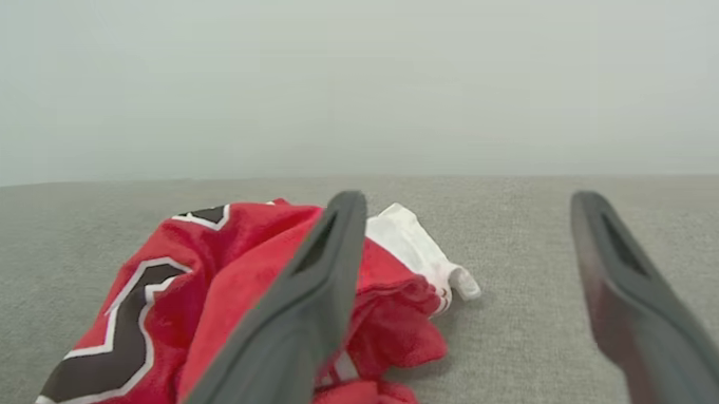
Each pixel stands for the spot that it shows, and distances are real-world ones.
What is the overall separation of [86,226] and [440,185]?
30.7 centimetres

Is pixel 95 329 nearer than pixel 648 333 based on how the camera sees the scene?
No

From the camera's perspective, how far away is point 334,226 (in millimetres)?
100

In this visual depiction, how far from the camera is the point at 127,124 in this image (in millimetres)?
778

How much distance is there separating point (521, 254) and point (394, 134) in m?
0.343

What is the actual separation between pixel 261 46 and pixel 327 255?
601mm

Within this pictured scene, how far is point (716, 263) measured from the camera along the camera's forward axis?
0.284 metres

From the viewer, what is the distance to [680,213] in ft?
1.111

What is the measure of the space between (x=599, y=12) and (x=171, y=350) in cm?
49.5

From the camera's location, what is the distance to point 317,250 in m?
0.097

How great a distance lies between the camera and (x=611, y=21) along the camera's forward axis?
1.631ft

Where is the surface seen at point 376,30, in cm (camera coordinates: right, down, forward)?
(1.9, -19.7, 59.0)

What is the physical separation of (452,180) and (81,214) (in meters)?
0.341

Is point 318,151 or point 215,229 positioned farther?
point 318,151

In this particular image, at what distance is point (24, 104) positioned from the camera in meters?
0.822

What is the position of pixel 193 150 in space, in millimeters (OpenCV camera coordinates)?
(-224, -72, 761)

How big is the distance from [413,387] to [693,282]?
17.4cm

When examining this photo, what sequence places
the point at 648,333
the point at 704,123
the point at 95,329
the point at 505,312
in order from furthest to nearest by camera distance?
the point at 704,123 > the point at 505,312 > the point at 95,329 > the point at 648,333

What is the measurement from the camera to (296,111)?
26.61 inches

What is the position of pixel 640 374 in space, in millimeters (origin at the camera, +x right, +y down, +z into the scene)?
(40, 25, 69)

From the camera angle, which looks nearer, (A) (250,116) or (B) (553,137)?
(B) (553,137)

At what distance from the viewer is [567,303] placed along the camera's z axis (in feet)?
0.911

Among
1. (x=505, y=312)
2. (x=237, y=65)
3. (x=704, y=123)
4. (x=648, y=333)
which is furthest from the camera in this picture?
(x=237, y=65)
